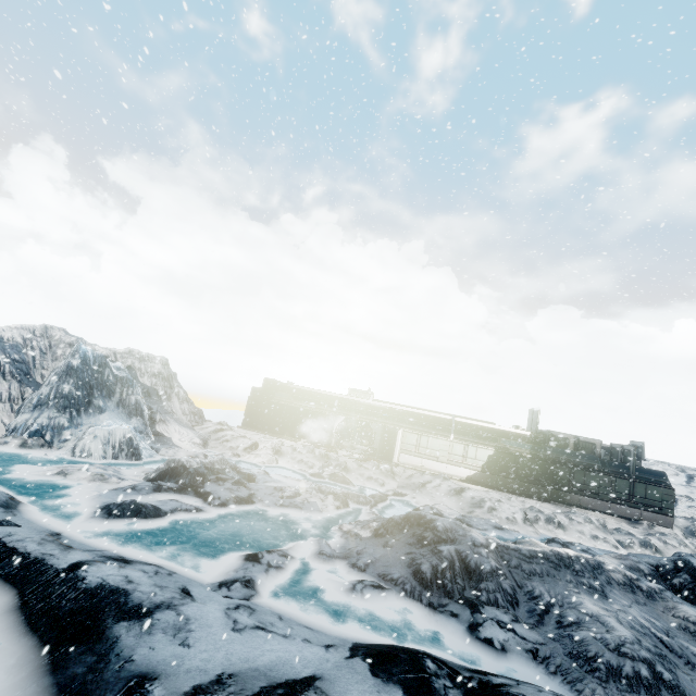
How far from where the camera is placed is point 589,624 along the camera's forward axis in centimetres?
891

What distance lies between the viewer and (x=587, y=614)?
9.26m

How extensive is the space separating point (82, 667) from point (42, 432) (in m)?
15.8

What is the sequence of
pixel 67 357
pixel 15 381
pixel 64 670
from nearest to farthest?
pixel 64 670 < pixel 15 381 < pixel 67 357

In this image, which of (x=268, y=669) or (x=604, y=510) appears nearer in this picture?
(x=268, y=669)

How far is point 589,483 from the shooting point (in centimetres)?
2419

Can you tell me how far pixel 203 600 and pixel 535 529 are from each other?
19164 millimetres

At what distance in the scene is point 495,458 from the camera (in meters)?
26.0

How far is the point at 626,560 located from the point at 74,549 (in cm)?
1858

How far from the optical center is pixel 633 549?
63.0 feet

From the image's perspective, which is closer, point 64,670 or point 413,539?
point 64,670

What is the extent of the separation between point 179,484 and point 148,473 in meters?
2.13

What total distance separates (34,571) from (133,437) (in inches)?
458

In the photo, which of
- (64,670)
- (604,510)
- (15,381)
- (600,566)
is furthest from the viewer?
(604,510)

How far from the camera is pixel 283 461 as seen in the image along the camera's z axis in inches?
944

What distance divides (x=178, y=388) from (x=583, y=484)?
3131 centimetres

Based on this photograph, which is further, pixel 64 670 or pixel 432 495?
pixel 432 495

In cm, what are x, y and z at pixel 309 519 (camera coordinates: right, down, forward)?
(-162, 717, 1457)

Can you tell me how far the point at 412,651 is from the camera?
6.82 meters

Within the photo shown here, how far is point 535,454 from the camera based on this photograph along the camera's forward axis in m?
25.8

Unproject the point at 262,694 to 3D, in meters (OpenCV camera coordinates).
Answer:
(-1.25, 5.08, 5.11)

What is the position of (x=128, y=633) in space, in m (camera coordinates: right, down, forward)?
(-3.82, 4.97, 6.06)

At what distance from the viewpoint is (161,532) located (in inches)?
436
